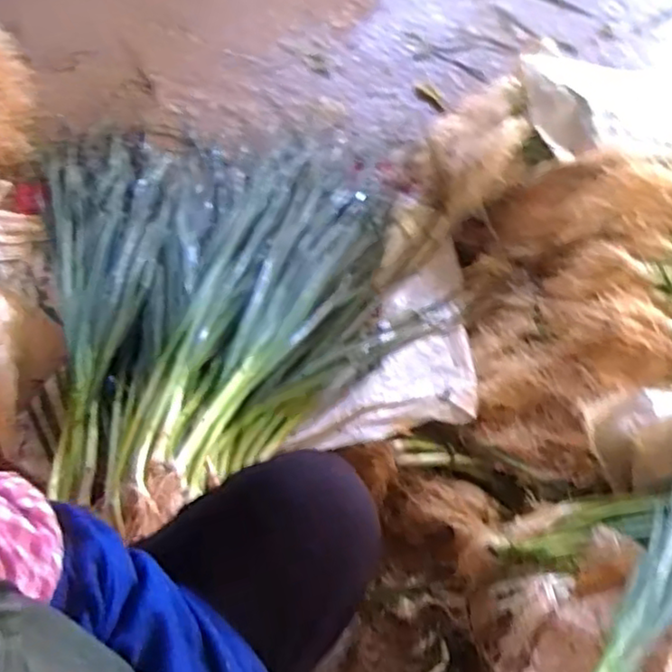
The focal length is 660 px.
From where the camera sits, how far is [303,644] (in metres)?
0.444

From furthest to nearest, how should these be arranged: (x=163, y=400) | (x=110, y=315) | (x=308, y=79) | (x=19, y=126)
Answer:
1. (x=308, y=79)
2. (x=19, y=126)
3. (x=110, y=315)
4. (x=163, y=400)

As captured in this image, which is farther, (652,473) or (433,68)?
(433,68)

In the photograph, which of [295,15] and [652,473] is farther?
[295,15]

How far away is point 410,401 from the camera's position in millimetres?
883

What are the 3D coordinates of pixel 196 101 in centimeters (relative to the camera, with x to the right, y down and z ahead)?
(-28.5, -47.8, 134.8)

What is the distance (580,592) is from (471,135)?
2.335 ft

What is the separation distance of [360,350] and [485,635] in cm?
40.7

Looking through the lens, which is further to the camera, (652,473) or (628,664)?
(652,473)

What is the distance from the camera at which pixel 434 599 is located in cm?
79.5

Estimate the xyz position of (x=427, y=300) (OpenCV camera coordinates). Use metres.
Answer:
(0.142, -0.055, 1.023)

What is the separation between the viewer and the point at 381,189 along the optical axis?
1175 mm

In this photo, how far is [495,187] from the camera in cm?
101.1

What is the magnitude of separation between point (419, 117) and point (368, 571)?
1035 mm

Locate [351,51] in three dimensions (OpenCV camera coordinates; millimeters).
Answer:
(34, -617, 1430)

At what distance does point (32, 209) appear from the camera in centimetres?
116.9

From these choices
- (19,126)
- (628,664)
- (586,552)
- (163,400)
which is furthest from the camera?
(19,126)

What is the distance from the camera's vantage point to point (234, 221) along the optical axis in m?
1.059

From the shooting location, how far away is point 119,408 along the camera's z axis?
861 millimetres

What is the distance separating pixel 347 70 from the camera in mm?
1404

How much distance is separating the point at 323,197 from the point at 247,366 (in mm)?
425

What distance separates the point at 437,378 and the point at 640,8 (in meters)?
1.245

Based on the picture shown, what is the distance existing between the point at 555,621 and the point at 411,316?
0.483 m
